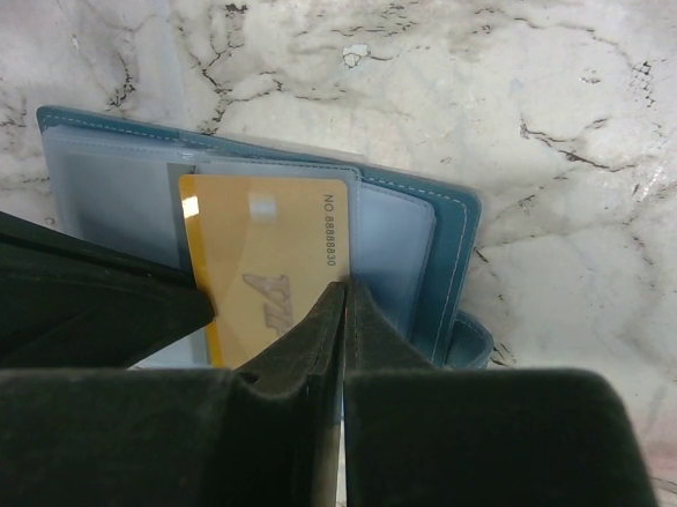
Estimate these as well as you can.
Query: Looking at the image, is the card situated on the gripper's left or right?
Result: left
Query: Approach-axis distance from fingertips to the card, please. A rough figure will do.
Result: roughly 11 mm
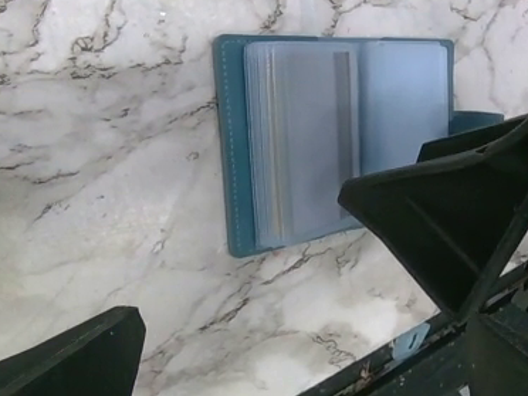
Query: Looking at the image, is the small blue card holder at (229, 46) situated on the gripper's left or right?
Result: left
Query: Approach-axis distance from fingertips to the small blue card holder, please. A rough figure will do.
Result: roughly 149 mm
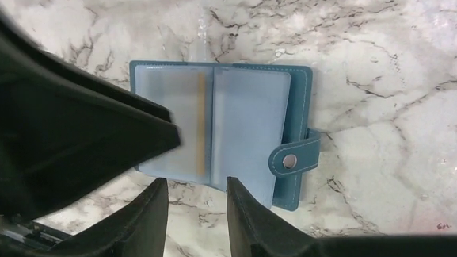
Query: Looking at the image, is the small blue card holder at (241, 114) situated on the gripper's left or right?
Result: right
Query: Approach-axis distance from fingertips to the small blue card holder, please. A rough figure will do.
Result: roughly 82 mm
